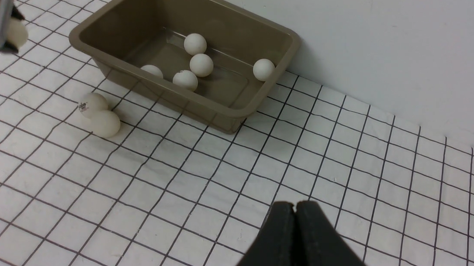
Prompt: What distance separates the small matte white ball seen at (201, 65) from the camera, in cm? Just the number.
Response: 66.4

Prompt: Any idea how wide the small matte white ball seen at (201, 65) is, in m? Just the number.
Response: 0.039

